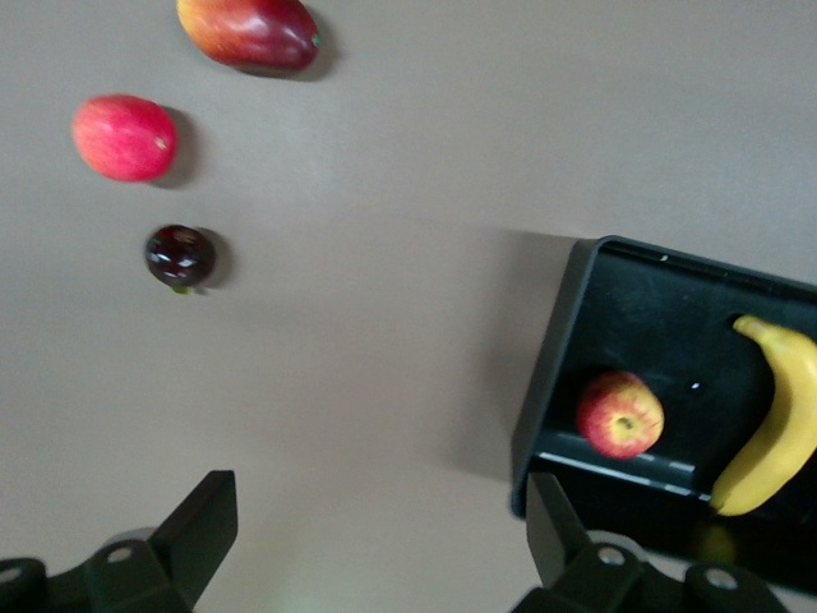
If the gripper's fingertips are the origin and the axes are the camera's (x right, y up, z backward), what are the banana's coordinates in m?

(0.335, -0.056, -0.267)

Estimate the position of the apple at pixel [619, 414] with respect to the gripper's fingertips: three numbers x, y, z in m, camera axes x right, y up, z backward.

(0.185, -0.024, -0.251)

